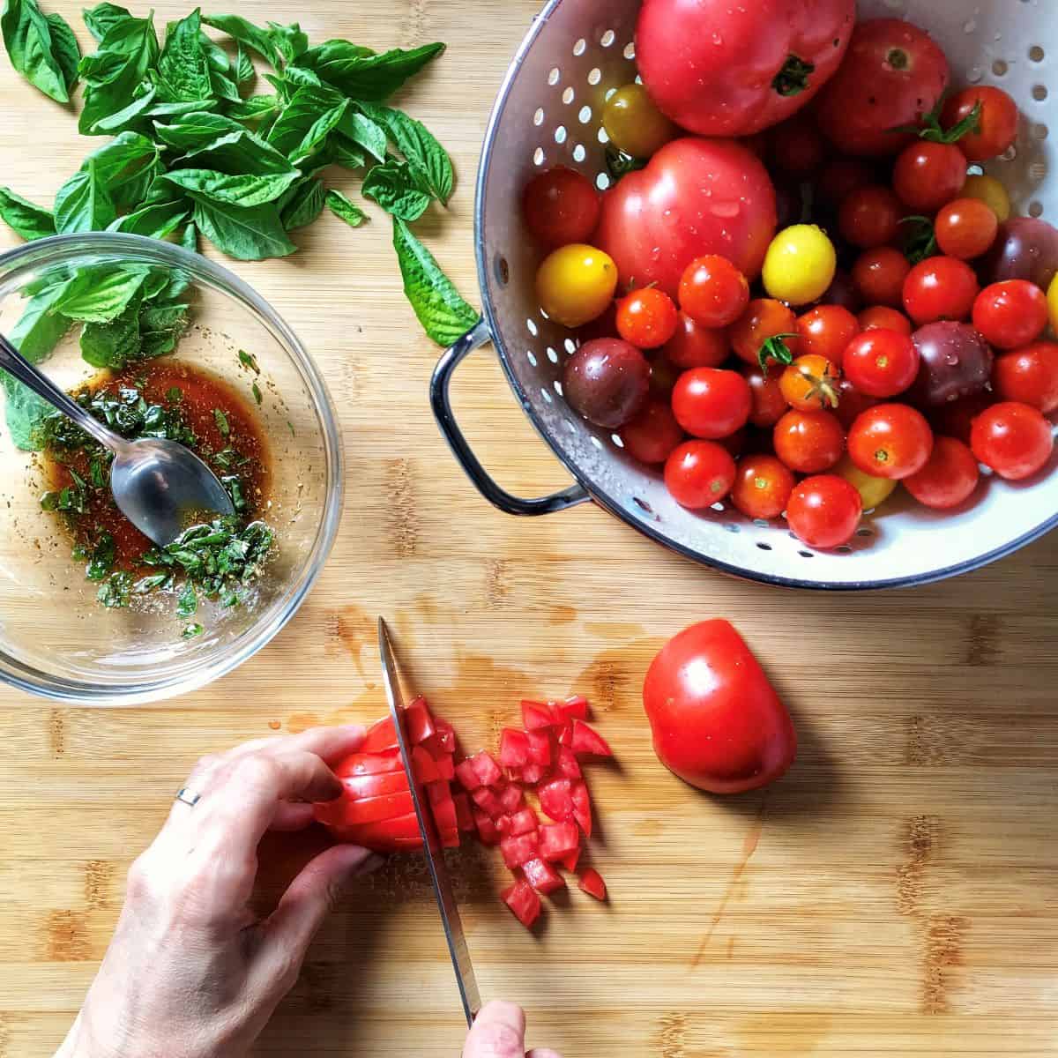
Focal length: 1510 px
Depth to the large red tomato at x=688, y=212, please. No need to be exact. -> 59 centimetres.
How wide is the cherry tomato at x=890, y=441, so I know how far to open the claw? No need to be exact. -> Somewhere near 3 centimetres.
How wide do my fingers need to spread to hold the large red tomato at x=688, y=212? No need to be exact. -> Close to 7 centimetres.
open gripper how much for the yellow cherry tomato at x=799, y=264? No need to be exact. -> I'd put it at 3 centimetres.
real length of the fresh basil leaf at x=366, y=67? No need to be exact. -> Estimated 6 centimetres.
